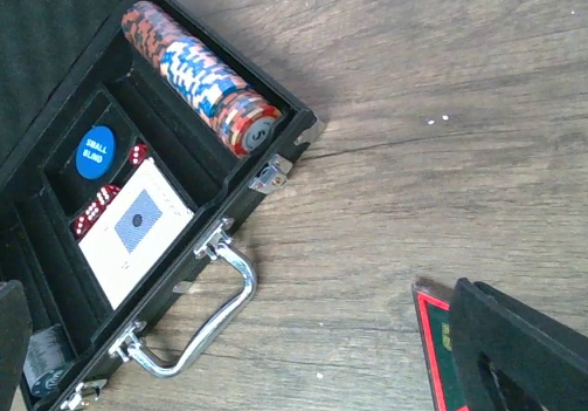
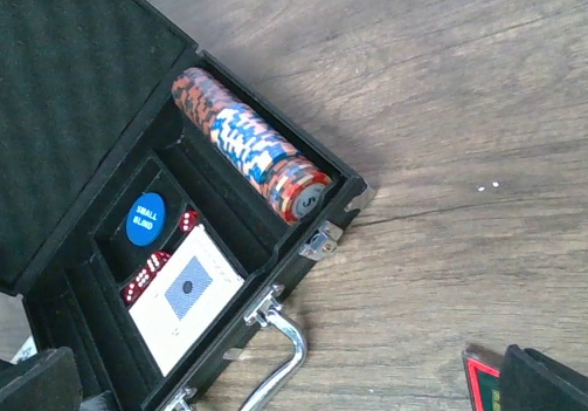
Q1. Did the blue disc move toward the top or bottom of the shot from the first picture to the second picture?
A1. bottom

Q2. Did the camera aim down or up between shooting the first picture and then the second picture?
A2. up

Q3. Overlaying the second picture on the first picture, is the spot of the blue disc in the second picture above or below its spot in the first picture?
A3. below

